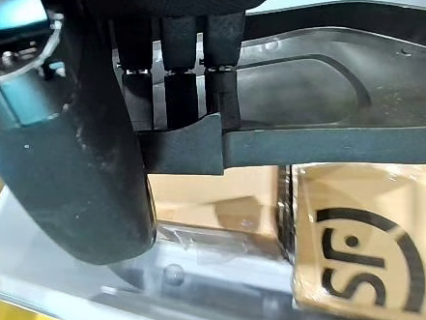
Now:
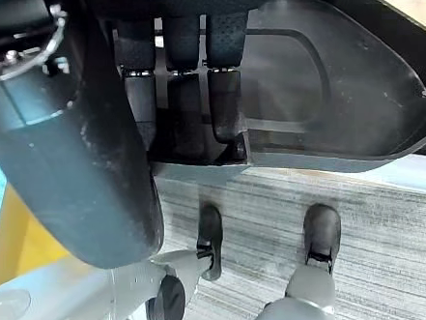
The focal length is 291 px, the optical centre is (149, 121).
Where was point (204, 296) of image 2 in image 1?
out of view
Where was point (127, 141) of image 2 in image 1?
on the gripper
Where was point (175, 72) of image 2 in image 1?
moved
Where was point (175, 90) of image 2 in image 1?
moved
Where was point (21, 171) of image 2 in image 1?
on the gripper
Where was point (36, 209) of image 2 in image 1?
on the gripper
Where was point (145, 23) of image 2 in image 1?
on the gripper
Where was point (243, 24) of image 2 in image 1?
on the gripper
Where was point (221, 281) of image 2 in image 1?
out of view
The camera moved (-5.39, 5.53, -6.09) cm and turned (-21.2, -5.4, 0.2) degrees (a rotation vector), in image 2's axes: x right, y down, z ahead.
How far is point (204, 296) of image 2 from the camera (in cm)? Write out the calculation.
Match in image 1: out of view, so can't triangulate
Depth ≈ 73.9 cm
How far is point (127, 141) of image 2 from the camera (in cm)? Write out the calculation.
Match in image 1: it moves with the camera, so can't triangulate
Depth ≈ 7.3 cm
